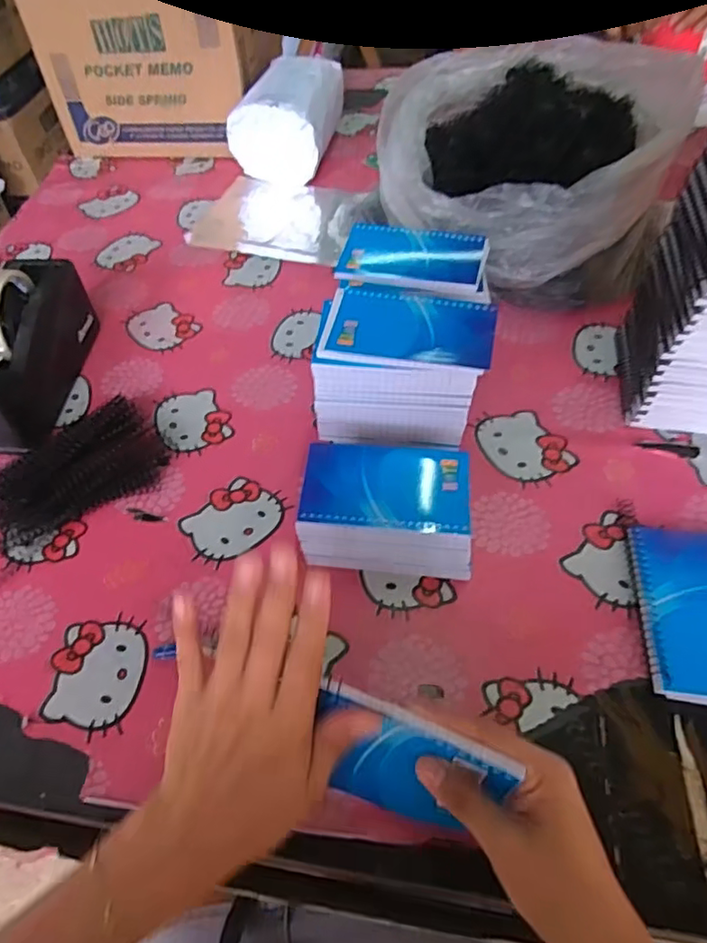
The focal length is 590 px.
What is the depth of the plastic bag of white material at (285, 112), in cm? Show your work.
Endpoints: (284, 55), (284, 187)
True size ≈ 19.1 cm
Size in pixels = 187 − 55 = 132 px
Distance from the camera = focal length × true size / size in pixels = 590 × 19.1 / 132 = 85.4 cm
